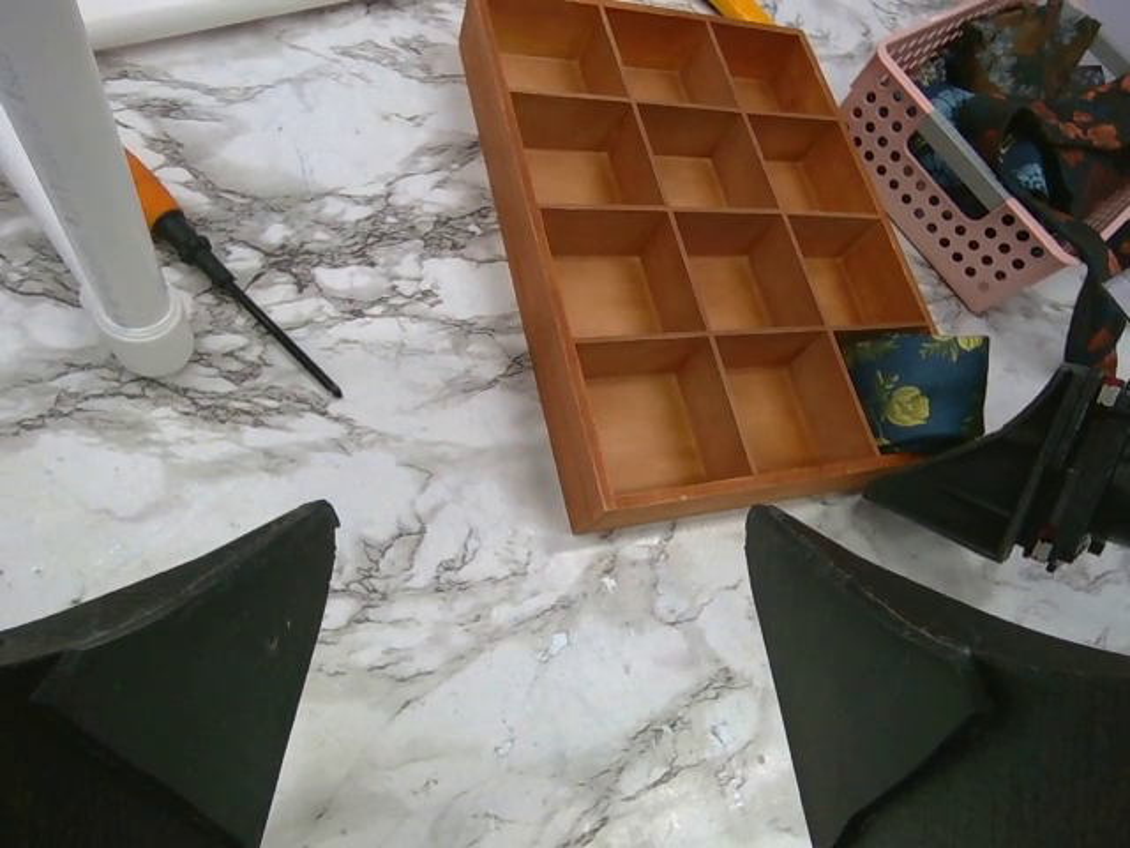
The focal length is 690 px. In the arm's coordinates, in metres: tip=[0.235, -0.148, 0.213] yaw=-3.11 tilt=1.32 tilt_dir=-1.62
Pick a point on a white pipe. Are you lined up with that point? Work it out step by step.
White pipe: pixel (53, 98)
Going straight down, the gripper lands at: (423, 646)
Error right in the image ≈ -0.131 m
Error up in the image ≈ 0.112 m
Image right, in the arm's axes = (cos(yaw), sin(yaw)) = (cos(-3.11), sin(-3.11)) = (-1.000, -0.032)
Image up, in the arm's axes = (-sin(yaw), cos(yaw)) = (0.032, -1.000)
Move = error right · image right + error up · image up = -0.131 · (-1.000, -0.032) + 0.112 · (0.032, -1.000) = (0.135, -0.108) m
New position = tip + move = (0.235, -0.148) + (0.135, -0.108) = (0.370, -0.256) m
Distance to move = √(0.135² + (-0.108)²) = 0.173 m
Lined up (within 0.02 m)? 0.173 ≥ 0.02, so no
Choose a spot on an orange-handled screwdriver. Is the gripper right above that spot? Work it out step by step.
Orange-handled screwdriver: pixel (170, 228)
Going straight down, the gripper lands at: (423, 646)
Error right in the image ≈ -0.145 m
Error up in the image ≈ 0.190 m
Image right, in the arm's axes = (cos(yaw), sin(yaw)) = (cos(-3.11), sin(-3.11)) = (-1.000, -0.032)
Image up, in the arm's axes = (-sin(yaw), cos(yaw)) = (0.032, -1.000)
Move = error right · image right + error up · image up = -0.145 · (-1.000, -0.032) + 0.190 · (0.032, -1.000) = (0.151, -0.185) m
New position = tip + move = (0.235, -0.148) + (0.151, -0.185) = (0.386, -0.333) m
Distance to move = √(0.151² + (-0.185)²) = 0.239 m
Lined up (within 0.02 m)? 0.239 ≥ 0.02, so no
